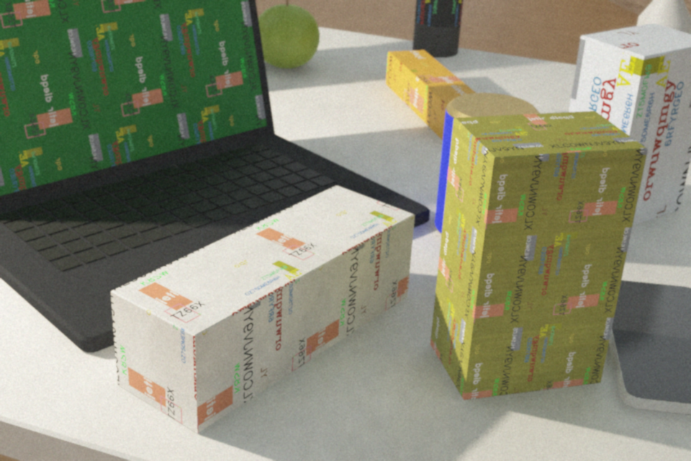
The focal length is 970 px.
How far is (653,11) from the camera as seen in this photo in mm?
1078

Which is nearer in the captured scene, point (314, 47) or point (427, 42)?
point (314, 47)

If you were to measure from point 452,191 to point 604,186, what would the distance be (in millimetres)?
91

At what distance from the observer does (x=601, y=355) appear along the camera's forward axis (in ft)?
2.017

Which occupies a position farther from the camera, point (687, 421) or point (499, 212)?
point (687, 421)

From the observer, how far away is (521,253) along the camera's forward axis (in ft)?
1.845

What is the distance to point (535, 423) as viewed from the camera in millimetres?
585

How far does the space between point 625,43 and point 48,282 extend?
48.2 cm

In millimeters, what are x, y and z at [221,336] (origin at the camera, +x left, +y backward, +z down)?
(70, -550, 60)

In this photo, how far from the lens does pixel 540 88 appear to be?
1.161 meters

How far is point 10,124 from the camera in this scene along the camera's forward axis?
781 millimetres

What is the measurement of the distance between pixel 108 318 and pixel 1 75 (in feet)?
0.816

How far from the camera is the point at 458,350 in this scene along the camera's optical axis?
1.984 feet

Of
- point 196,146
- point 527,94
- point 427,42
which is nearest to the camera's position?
point 196,146

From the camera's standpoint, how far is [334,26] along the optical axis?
432.2 centimetres

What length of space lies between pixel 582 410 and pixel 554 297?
7.5 cm

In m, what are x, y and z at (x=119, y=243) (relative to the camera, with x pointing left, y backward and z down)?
(0.171, -0.736, 0.010)
